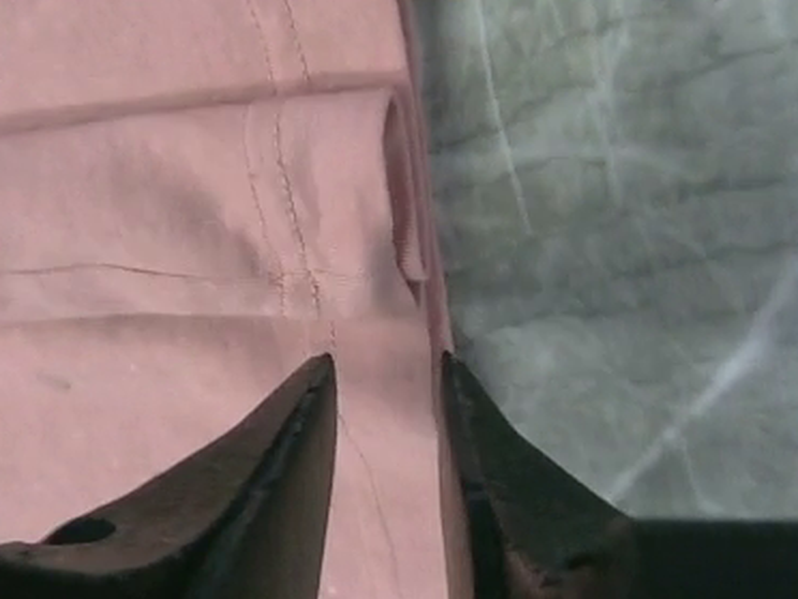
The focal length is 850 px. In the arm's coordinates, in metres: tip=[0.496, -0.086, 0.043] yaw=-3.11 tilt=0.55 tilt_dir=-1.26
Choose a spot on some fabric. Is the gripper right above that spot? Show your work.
Fabric: pixel (69, 159)
Where the gripper would land: (404, 334)
Error right in the picture: about -0.062 m
Error up in the picture: about 0.035 m
Picture right, in the arm's axes = (cos(yaw), sin(yaw)) = (cos(-3.11), sin(-3.11)) = (-1.000, -0.032)
Picture up, in the arm's axes = (-sin(yaw), cos(yaw)) = (0.032, -1.000)
Move = error right * picture right + error up * picture up = -0.062 * (-1.000, -0.032) + 0.035 * (0.032, -1.000) = (0.063, -0.033) m
Target = tip + move = (0.496, -0.086) + (0.063, -0.033) = (0.559, -0.119) m
Distance to move = sqrt(0.063^2 + (-0.033)^2) = 0.071 m
Lined up (within 0.02 m)? 0.071 >= 0.02, so no
